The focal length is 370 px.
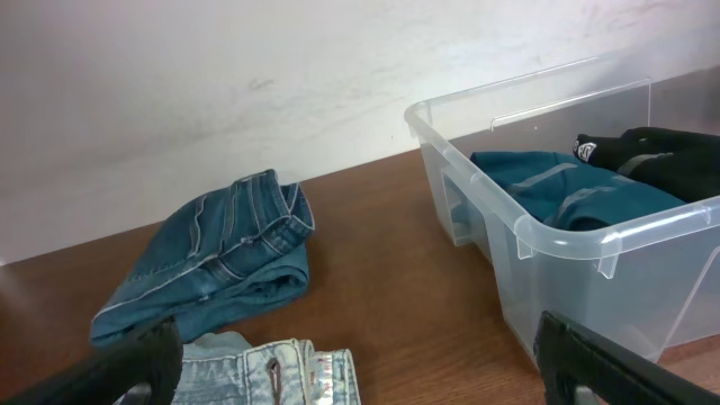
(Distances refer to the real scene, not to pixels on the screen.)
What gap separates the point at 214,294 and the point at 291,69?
352 millimetres

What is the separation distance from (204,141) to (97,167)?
170 mm

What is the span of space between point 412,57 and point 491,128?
230mm

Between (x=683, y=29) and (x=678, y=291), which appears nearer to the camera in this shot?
(x=678, y=291)

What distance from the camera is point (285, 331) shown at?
339mm

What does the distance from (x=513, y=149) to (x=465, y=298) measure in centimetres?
19.8

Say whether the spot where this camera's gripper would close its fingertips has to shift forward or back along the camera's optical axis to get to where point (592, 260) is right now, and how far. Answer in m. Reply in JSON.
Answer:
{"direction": "forward", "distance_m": 0.077}

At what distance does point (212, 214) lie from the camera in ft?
1.542

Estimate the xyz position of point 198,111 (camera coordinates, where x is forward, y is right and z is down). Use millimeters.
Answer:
(554, -248, -139)

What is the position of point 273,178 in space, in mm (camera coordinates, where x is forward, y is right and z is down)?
(519, -124, -36)

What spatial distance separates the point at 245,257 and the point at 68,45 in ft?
1.346

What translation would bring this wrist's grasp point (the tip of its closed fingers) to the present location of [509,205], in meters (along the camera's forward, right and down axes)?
(0.100, 0.080, -0.033)

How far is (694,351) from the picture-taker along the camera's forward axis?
0.786 feet

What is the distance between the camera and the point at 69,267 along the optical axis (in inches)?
21.68

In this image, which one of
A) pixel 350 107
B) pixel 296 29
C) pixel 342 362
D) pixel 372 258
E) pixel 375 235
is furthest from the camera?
pixel 350 107

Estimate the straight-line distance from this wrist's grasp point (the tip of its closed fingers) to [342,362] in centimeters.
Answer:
17.2

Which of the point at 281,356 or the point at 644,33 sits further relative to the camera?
the point at 644,33

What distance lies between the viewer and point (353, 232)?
45.6cm

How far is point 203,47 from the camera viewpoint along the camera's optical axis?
0.517 meters

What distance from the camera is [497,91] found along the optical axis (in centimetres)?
38.1

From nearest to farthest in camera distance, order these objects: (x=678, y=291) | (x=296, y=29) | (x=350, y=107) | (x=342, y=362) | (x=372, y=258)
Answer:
(x=678, y=291), (x=342, y=362), (x=372, y=258), (x=296, y=29), (x=350, y=107)

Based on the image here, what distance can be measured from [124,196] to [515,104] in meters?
0.597

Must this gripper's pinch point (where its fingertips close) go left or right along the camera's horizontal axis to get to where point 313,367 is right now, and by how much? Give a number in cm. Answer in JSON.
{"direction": "left", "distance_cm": 3.1}

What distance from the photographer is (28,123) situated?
52.3cm

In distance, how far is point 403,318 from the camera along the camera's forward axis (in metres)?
0.320

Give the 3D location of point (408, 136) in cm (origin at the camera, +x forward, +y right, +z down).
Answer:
(62.9, 8.2, -11.5)

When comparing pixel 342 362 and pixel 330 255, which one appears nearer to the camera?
pixel 342 362
